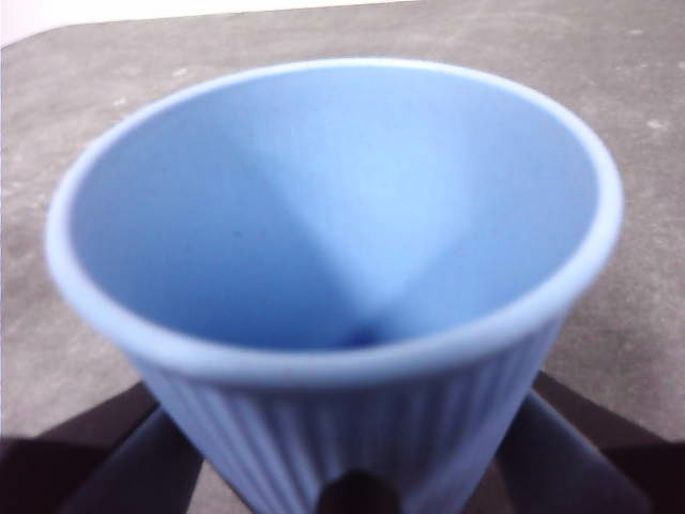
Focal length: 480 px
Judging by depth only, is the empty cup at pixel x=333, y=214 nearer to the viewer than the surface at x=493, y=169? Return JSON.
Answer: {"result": false}
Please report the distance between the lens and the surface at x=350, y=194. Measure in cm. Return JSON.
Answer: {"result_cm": 11.8}
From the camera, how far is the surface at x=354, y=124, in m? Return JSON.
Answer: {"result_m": 0.110}
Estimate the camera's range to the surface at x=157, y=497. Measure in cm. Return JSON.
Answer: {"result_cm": 9.8}
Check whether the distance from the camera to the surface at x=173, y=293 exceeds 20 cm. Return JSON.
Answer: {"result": false}
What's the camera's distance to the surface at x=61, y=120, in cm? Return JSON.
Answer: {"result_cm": 42.5}
